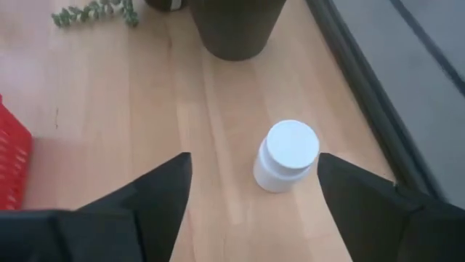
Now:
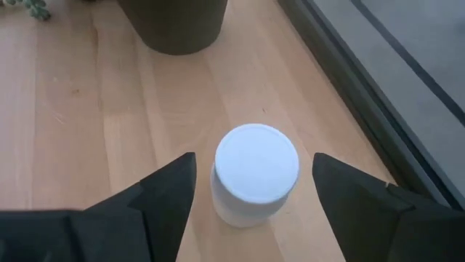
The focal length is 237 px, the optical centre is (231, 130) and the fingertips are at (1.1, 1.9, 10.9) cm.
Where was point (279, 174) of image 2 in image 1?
[304, 155]
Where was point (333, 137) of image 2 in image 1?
[348, 137]
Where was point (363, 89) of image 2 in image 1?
[374, 96]
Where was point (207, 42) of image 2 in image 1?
[256, 51]
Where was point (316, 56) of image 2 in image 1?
[341, 67]
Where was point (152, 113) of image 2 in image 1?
[212, 109]
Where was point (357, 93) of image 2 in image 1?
[368, 98]
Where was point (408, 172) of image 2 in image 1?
[402, 168]
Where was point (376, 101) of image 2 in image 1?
[383, 107]
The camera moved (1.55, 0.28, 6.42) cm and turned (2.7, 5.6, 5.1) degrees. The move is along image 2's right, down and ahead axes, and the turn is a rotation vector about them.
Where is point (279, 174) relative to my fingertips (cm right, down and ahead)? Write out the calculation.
Same point in image 1: (304, 155)
Lens distortion: small
Corrected for the turn = (304, 155) rotated by (-2.7, -5.6, -5.1) degrees = (282, 160)
Disparity in y = 160 − 174 = -14 px
Pixels from centre = 160 − 130 = 30 px
Depth = (focal length × move down − pixels from centre × move ahead) / disparity = (237 × 0.28 − 30 × 6.42) / (-14) = (66.36 − 192.6) / (-14) = -126.24 / (-14) = 9.0 cm
Right of the camera = (x − centre x) × depth / focal length = (279 − 231) × 9.0 / 237 = 1.8 cm
Down from the camera = (y − centre y) × depth / focal length = (174 − 130) × 9.0 / 237 = 1.7 cm
From the fingertips = (right, down, depth) − fingertips = (1.8, 1.7, 9.0) − (1.1, 1.9, 10.9) = (0.7, -0.2, -1.9) cm
Between the fingers? yes
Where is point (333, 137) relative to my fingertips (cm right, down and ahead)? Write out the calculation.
Same point in image 1: (348, 137)
Lens distortion: small
Corrected for the turn = (348, 137) rotated by (-2.7, -5.6, -5.1) degrees = (321, 139)
Disparity in x = 321 − 333 = -12 px
Pixels from centre = 321 − 231 = 90 px
Depth = (focal length × move right − pixels from centre × move ahead) / disparity = (237 × 1.55 − 90 × 6.42) / (-12) = (367.35 − 577.8) / (-12) = -210.45 / (-12) = 17.5 cm
Right of the camera = (x − centre x) × depth / focal length = (333 − 231) × 17.5 / 237 = 7.5 cm
Down from the camera = (y − centre y) × depth / focal length = (137 − 130) × 17.5 / 237 = 0.5 cm
From the fingertips = (right, down, depth) − fingertips = (7.5, 0.5, 17.5) − (1.1, 1.9, 10.9) = (6.4, -1.4, 6.6) cm
Between the fingers? no
